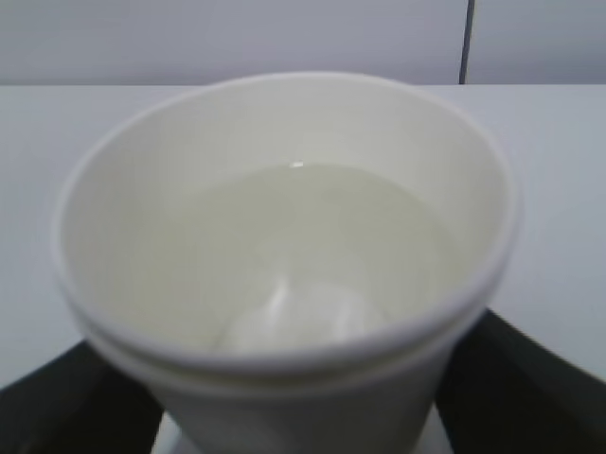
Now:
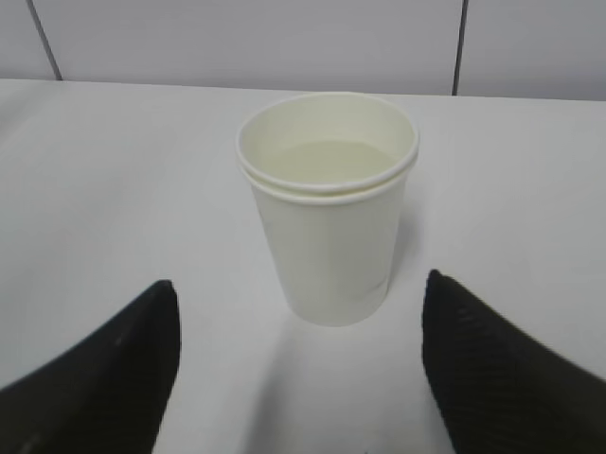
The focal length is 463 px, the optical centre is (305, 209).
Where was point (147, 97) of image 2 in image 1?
[48, 103]
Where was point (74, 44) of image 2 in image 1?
out of view
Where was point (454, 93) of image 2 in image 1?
[461, 81]
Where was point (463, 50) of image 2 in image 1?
[473, 20]
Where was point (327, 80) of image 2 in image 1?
[290, 70]
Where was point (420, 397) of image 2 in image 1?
out of view
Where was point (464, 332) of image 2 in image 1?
on the gripper
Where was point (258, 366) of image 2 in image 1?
out of view
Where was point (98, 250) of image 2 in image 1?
out of view
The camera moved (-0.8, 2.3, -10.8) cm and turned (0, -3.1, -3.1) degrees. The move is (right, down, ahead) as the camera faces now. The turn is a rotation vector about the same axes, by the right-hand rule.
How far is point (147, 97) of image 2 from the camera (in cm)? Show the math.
Match in image 1: (48, 103)
Lens distortion: small
Without the rotation = (48, 103) rotated by (0, 3.1, 3.1) degrees = (86, 93)
Disparity in x = 86 - 147 = -61 px
Pixels from centre = 86 - 305 = -219 px
Depth = (focal length * move right - pixels from centre * move ahead) / disparity = (463 * (-0.8) - (-219) * (-10.8)) / (-61) = (-370.4 - 2365.2) / (-61) = -2735.6 / (-61) = 44.8 cm
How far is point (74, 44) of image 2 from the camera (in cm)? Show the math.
Match in image 1: out of view, so can't triangulate
Depth ~ 48.9 cm
